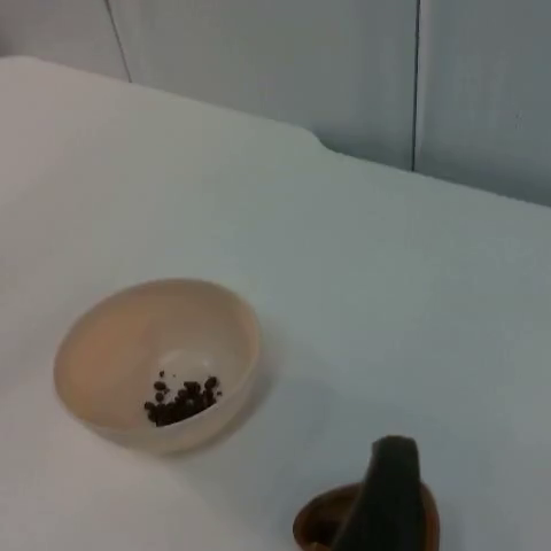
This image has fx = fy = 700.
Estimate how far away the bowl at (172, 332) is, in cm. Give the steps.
Physical size ≈ 14.5 cm
Opposite edges: (62, 342), (253, 382)
Apparent size = √((253 - 62)² + (382 - 342)²) = 195 px
Depth = focal length × physical size / apparent size = 700 × 14.5 / 195 = 52.1 cm
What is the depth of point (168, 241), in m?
0.694
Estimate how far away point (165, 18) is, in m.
0.818
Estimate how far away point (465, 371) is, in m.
0.574
